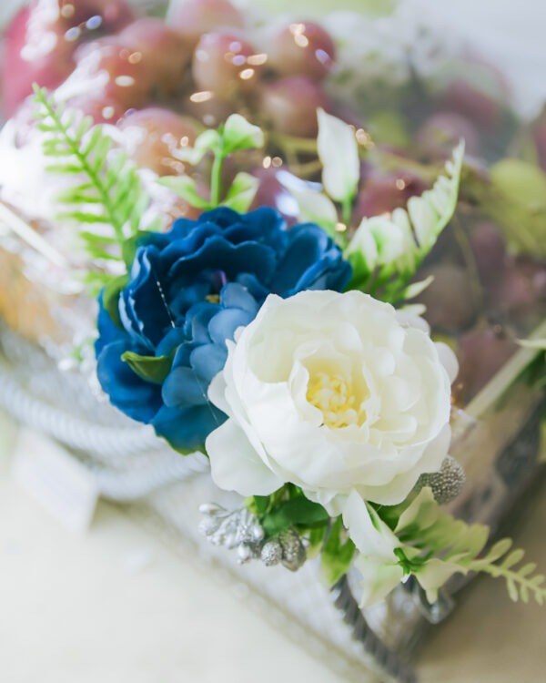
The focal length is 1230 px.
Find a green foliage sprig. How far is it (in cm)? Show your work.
Position in the image: (93, 182)
Opposite edges: (36, 86), (129, 264)
Apparent size = √((129 − 36)² + (264 − 86)²) = 201 px
Actual size ≈ 5.5 cm
Depth = focal length × actual size ÷ apparent size = 1230 × 5.5 ÷ 201 = 33.7 cm
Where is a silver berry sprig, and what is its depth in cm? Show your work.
Position in the image: (251, 537)
Opposite edges: (199, 511), (305, 560)
Apparent size = √((305 − 199)² + (560 − 511)²) = 117 px
Actual size ≈ 2.9 cm
Depth = focal length × actual size ÷ apparent size = 1230 × 2.9 ÷ 117 = 30.5 cm
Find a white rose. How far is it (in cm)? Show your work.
Position in the image: (331, 402)
Opposite edges: (207, 438), (449, 387)
Apparent size = √((449 − 207)² + (438 − 387)²) = 247 px
Actual size ≈ 5.5 cm
Depth = focal length × actual size ÷ apparent size = 1230 × 5.5 ÷ 247 = 27.4 cm
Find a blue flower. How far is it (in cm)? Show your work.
Position in the image: (201, 310)
Opposite edges: (114, 403), (285, 223)
Apparent size = √((285 − 114)² + (403 − 223)²) = 248 px
Actual size ≈ 6.2 cm
Depth = focal length × actual size ÷ apparent size = 1230 × 6.2 ÷ 248 = 30.8 cm
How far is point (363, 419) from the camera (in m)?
0.273
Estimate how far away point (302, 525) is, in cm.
31.0
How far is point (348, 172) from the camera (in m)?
0.333
